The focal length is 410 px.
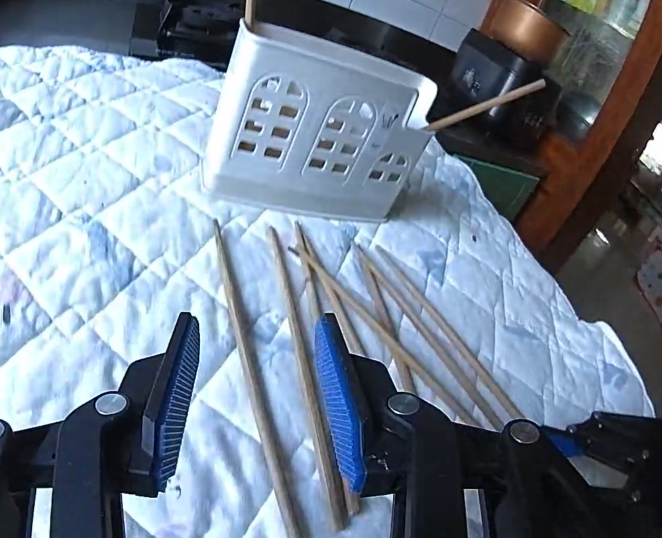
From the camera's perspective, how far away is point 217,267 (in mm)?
285

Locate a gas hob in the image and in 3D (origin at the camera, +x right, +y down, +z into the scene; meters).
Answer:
(192, 21), at (-0.262, -0.490, 0.681)

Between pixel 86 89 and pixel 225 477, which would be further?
pixel 86 89

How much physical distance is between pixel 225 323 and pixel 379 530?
16.0 centimetres

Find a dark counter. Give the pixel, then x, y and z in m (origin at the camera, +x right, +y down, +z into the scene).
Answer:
[37,21], at (-0.537, -0.460, 0.527)

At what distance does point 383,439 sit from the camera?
79 millimetres

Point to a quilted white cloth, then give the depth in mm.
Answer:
(17, 223), 228 mm

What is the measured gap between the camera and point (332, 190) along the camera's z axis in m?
0.365

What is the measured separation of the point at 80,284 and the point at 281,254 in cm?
15.1

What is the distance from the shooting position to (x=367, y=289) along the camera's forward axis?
33.8cm

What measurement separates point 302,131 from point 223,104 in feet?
0.221

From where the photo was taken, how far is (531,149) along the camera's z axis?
110.1 cm

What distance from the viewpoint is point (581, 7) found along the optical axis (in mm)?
946

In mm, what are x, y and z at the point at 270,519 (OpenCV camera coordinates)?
(-24, 128, 181)

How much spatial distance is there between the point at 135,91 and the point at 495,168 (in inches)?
33.56

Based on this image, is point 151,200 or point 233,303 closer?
point 233,303

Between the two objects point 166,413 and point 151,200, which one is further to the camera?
point 151,200

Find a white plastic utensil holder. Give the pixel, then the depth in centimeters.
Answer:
(319, 136), 32.0 centimeters

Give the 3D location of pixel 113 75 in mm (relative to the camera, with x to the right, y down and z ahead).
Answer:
(-267, -240, 423)

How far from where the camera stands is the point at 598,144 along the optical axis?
95.4cm

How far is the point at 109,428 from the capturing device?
6.7 cm
